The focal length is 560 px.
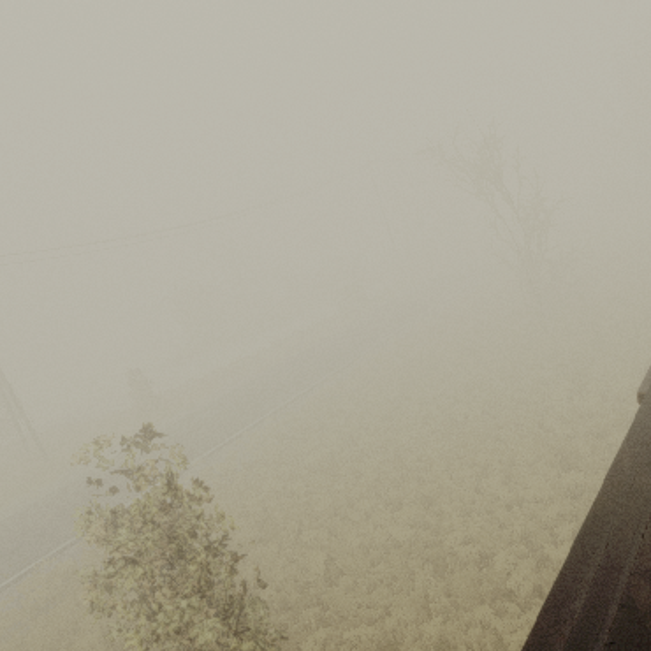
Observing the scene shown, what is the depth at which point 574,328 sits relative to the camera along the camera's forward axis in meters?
26.4

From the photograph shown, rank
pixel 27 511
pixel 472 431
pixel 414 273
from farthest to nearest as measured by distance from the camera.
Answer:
pixel 414 273
pixel 27 511
pixel 472 431

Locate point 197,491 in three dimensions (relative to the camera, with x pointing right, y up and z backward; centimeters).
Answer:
(-198, -262, -853)

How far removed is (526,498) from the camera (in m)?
14.2

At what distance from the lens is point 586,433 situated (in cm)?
1643

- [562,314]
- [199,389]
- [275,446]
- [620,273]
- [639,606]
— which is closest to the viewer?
[639,606]

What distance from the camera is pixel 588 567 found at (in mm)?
3867

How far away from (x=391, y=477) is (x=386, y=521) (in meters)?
2.64

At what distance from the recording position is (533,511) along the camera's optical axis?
44.0ft

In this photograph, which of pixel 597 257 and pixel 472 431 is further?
pixel 597 257

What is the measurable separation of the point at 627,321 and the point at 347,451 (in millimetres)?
13549

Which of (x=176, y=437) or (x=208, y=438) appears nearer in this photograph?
(x=208, y=438)

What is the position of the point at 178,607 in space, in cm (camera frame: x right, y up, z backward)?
(-233, -451, -849)

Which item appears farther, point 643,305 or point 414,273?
point 414,273

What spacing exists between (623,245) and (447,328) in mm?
16168

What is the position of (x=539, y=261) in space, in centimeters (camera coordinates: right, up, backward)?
(1070, 302, -2854)

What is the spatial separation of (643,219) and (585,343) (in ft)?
103

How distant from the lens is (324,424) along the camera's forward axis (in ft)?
81.0

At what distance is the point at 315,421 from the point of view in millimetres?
24838

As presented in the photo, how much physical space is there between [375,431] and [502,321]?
42.5 ft

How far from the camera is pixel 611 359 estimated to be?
21.2 m
